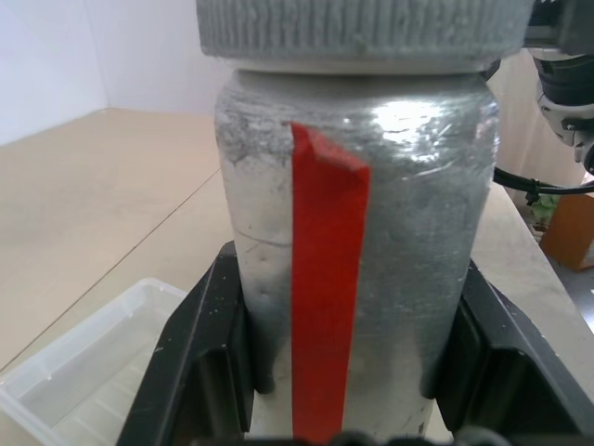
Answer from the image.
[request] Compared to the point at 471,290, how much farther from the lens is the point at 83,410?
[reply] Roughly 15.1 cm farther from the camera.
[request] How far away does the point at 476,269 sit from the point where this was shot?
[reply] It's roughly 7.5 cm from the lens.
[request] the point at 430,400 or the point at 419,222 nearer to camera
[reply] The point at 419,222, it seems.
[request] how far apart the point at 310,334 and the point at 471,290
[reply] It's about 3.3 cm.
[request] Checking: how far is the point at 267,302 from my camera right now?
[reply] 6.2 cm.
[request] How far back from the lens is the point at 310,334?
[reply] About 6.1 cm.
